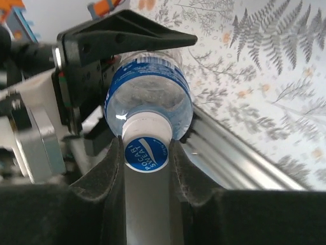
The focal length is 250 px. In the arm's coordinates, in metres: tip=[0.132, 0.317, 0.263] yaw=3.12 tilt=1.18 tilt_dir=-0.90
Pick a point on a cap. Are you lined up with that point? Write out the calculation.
Cap: at (145, 153)
Spot straight below the gripper: (151, 143)
Error right in the image ≈ 0.005 m, ignoring height (the point only appears left of the landing spot because of the viewpoint)
Error up in the image ≈ -0.004 m
Image right, in the arm's axes = (cos(yaw), sin(yaw)) = (cos(3.12), sin(3.12)) = (-1.000, 0.022)
Image up, in the arm's axes = (-sin(yaw), cos(yaw)) = (-0.022, -1.000)
Move = error right * image right + error up * image up = 0.005 * (-1.000, 0.022) + (-0.004) * (-0.022, -1.000) = (-0.005, 0.004) m
Goal = tip + move = (0.132, 0.317) + (-0.005, 0.004) = (0.127, 0.321) m
Length of the move = sqrt((-0.005)^2 + 0.004^2) = 0.006 m
Lined up (within 0.02 m)? 0.006 < 0.02, so yes
